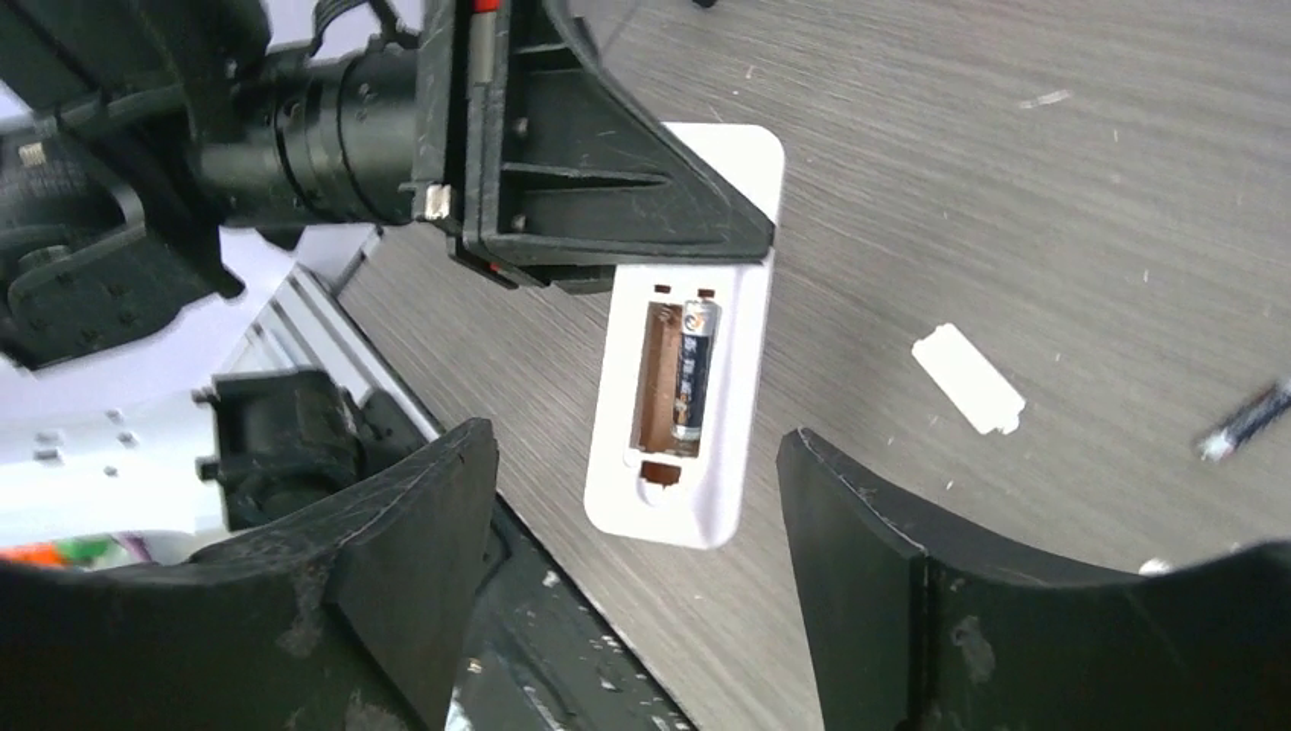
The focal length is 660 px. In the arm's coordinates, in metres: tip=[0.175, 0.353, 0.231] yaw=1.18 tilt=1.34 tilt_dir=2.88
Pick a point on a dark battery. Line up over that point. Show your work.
Dark battery: pixel (701, 311)
Spot straight below the gripper: (730, 493)
Gap right in the image ≈ 0.002 m
Gap up in the image ≈ 0.051 m
Image right, in the arm's axes = (cos(yaw), sin(yaw)) = (cos(1.18), sin(1.18)) = (0.381, 0.925)
Image up, in the arm's axes = (-sin(yaw), cos(yaw)) = (-0.925, 0.381)
Move = gap right · image right + gap up · image up = 0.002 · (0.381, 0.925) + 0.051 · (-0.925, 0.381) = (-0.046, 0.021) m
Target = tip + move = (0.175, 0.353) + (-0.046, 0.021) = (0.129, 0.374) m
Distance to move = √((-0.046)² + 0.021²) = 0.051 m
Lined up already (within 0.02 m)? 0.051 ≥ 0.02, so no
